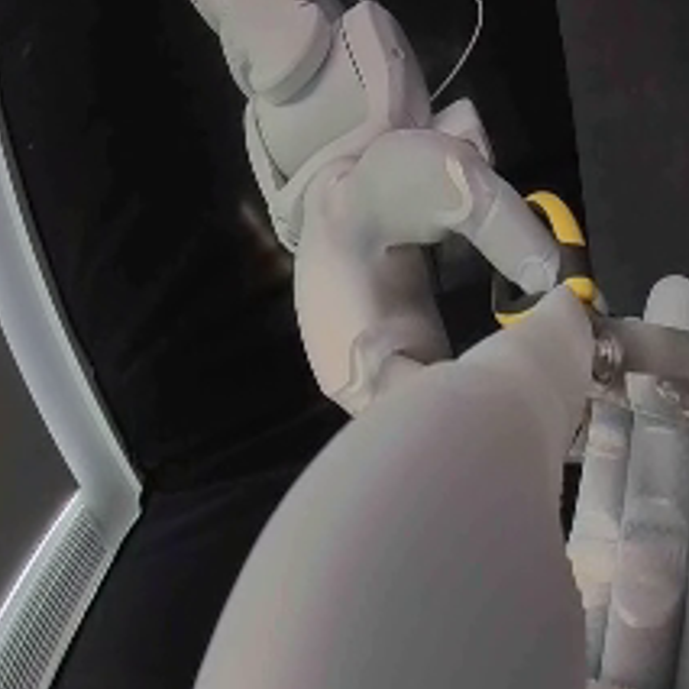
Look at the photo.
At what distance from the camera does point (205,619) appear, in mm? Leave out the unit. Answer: 1087
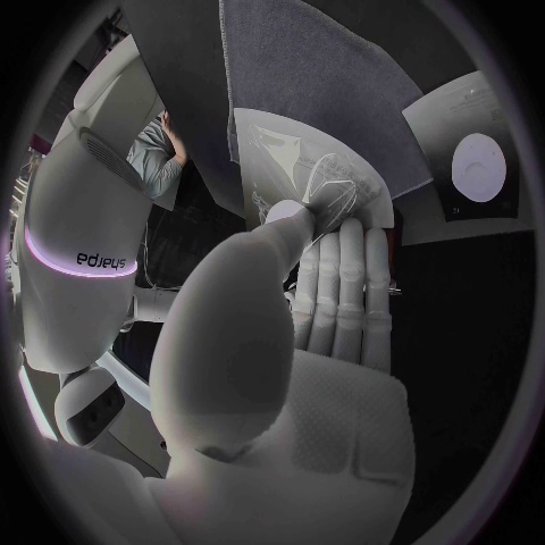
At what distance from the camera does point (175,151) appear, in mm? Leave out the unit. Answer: 860
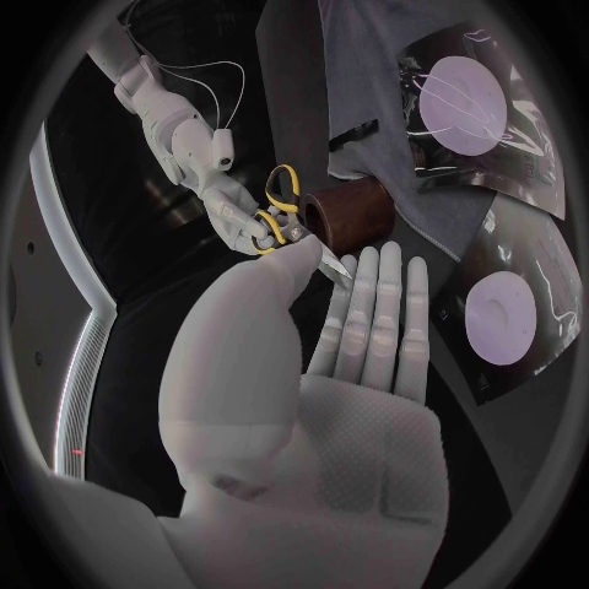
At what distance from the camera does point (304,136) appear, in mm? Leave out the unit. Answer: 357
